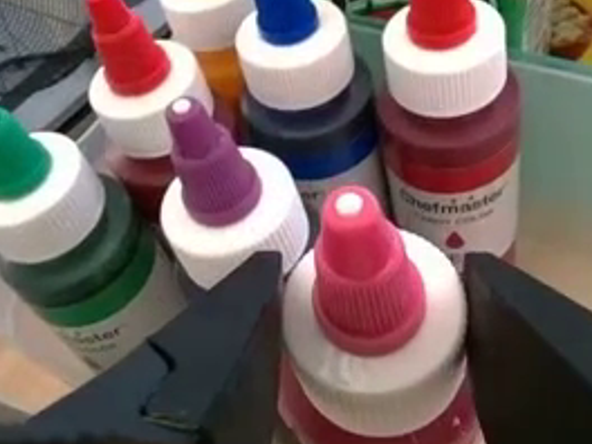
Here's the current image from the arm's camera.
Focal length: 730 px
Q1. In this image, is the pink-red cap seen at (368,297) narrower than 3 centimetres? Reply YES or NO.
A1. YES

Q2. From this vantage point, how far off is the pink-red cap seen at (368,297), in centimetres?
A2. 9 centimetres.

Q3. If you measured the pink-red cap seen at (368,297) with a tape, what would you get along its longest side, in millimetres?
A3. Around 22 millimetres, longest side.

